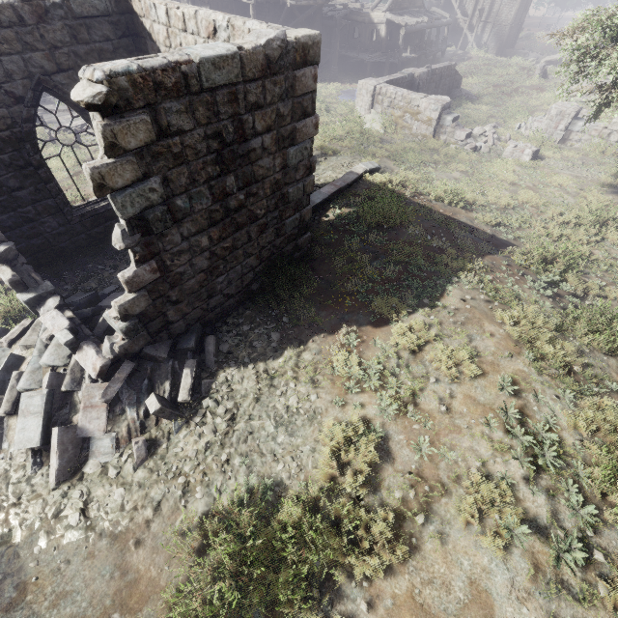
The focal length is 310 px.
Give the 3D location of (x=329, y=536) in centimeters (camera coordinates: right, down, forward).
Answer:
(28, 306, 415)

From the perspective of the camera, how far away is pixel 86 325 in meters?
6.04

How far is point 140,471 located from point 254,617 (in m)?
2.68

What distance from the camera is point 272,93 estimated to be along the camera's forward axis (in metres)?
5.30

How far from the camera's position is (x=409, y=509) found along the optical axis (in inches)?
172

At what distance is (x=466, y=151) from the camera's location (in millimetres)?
16812

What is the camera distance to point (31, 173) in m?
7.67

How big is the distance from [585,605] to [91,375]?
7471mm

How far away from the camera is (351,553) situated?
4008 millimetres

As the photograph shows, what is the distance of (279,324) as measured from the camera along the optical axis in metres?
7.19

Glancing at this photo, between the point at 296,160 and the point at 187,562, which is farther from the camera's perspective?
the point at 296,160

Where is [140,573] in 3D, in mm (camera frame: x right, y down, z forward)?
(-2266, 3552, 4156)

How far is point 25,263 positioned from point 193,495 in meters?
5.60

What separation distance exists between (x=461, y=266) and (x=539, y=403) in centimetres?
383

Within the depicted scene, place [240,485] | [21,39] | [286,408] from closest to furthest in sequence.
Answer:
[240,485], [286,408], [21,39]

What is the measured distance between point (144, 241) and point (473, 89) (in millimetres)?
35786

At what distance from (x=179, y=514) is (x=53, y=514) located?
73.1 inches

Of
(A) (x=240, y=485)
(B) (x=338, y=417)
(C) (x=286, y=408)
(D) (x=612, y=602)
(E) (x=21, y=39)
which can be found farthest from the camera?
(E) (x=21, y=39)

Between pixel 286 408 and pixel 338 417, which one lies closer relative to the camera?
pixel 338 417

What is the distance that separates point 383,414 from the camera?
5.38 m

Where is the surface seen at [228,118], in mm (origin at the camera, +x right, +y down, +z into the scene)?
(-1276, -3018, 4891)

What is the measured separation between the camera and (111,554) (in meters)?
4.29

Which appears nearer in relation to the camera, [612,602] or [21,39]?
[612,602]
